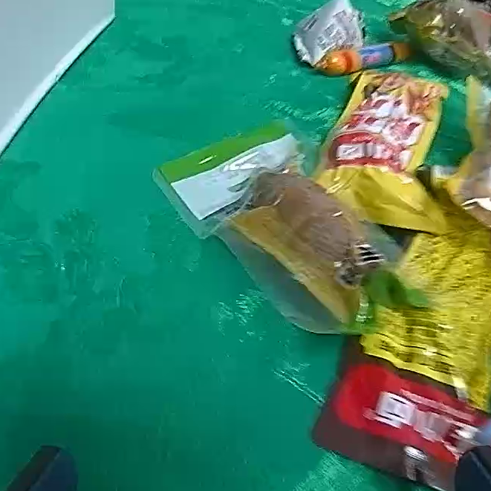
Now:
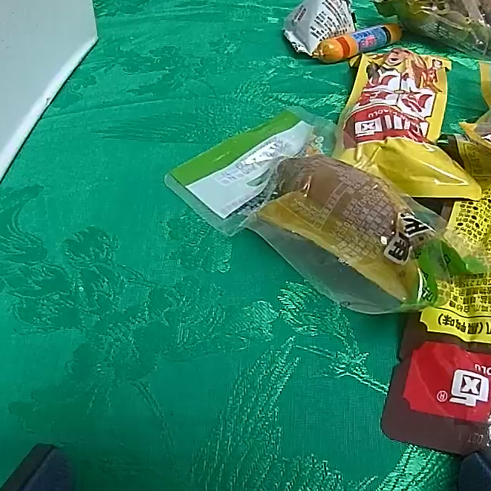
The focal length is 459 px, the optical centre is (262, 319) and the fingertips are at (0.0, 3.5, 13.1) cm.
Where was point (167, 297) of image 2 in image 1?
[138, 286]
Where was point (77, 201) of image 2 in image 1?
[70, 183]
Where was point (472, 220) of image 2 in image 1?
[429, 254]
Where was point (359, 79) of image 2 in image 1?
[354, 98]
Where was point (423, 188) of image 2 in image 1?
[390, 217]
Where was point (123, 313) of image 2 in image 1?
[97, 295]
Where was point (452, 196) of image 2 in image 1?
[416, 228]
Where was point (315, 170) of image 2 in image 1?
[287, 189]
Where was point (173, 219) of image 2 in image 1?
[154, 214]
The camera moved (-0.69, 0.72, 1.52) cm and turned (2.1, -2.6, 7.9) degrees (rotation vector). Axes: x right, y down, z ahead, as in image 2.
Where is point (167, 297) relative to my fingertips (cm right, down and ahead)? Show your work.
Match in image 1: (138, 286)
Lens distortion: small
Without the rotation = (138, 286) rotated by (-2.1, 2.6, -7.9) degrees = (158, 319)
Parallax in y = 319 - 297 = 22 px
Pixels from centre = 319 - 319 = 0 px
Depth = (focal length × move down - pixels from centre × move ahead) / parallax = (459 × 0.72 - 0 × 1.52) / 22 = (330.48 - 0) / 22 = 330.48 / 22 = 15.0 cm
Right of the camera = (x - centre x) × depth / focal length = (167 - 262) × 15.0 / 459 = -3.1 cm
Down from the camera = (y - centre y) × depth / focal length = (297 - 319) × 15.0 / 459 = -0.7 cm
From the fingertips = (right, down, depth) - fingertips = (-3.1, -0.7, 15.0) - (0.0, 3.5, 13.1) = (-3.1, -4.2, 1.9) cm
Is that point where the fingertips would close? no
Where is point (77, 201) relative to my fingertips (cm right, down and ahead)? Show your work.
Match in image 1: (70, 183)
Lens distortion: noticeable, but triangulation still works here
Without the rotation = (70, 183) rotated by (-2.1, 2.6, -7.9) degrees = (80, 229)
Parallax in y = 229 - 201 = 28 px
Pixels from centre = 229 - 319 = -90 px
Depth = (focal length × move down - pixels from centre × move ahead) / parallax = (459 × 0.72 - (-90) × 1.52) / 28 = (330.48 - (-136.8)) / 28 = 467.28 / 28 = 16.7 cm
Right of the camera ≈ -7.3 cm
Down from the camera ≈ -4.7 cm
From the fingertips = (right, down, depth) - fingertips = (-7.3, -4.7, 16.7) - (0.0, 3.5, 13.1) = (-7.3, -8.2, 3.6) cm
Is that point where the fingertips would close? no
